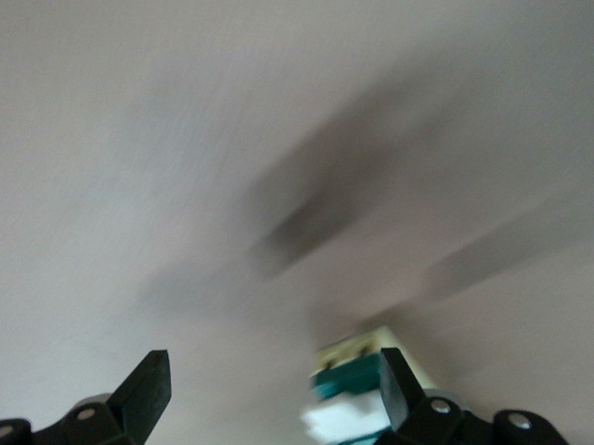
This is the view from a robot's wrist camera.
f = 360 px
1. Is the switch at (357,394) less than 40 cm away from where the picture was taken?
Yes.
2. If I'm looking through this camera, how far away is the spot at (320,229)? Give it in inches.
Roughly 6.5 in.
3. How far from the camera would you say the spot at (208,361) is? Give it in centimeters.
Roughly 22.9 cm.
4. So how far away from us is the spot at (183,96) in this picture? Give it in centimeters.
Roughly 14.6 cm.
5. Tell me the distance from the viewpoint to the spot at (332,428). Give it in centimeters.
Roughly 18.1 cm.
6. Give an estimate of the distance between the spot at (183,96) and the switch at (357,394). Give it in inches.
Roughly 6.3 in.
